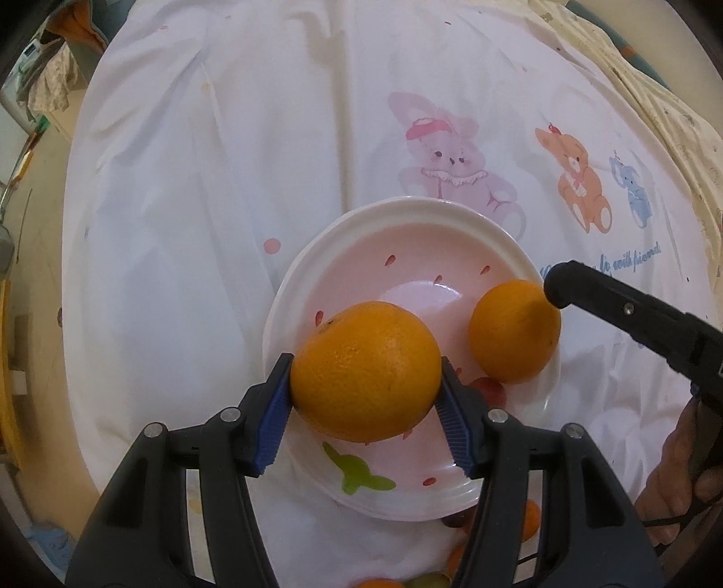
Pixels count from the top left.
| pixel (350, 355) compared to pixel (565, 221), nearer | pixel (350, 355) |
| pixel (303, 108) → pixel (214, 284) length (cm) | 15.0 |
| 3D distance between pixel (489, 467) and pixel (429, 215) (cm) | 14.6 |
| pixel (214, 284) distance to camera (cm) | 14.7 |
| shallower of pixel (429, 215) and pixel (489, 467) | pixel (489, 467) |
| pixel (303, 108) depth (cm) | 18.3 |
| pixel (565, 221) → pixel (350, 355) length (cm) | 24.9 |
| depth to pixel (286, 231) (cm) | 16.4 |
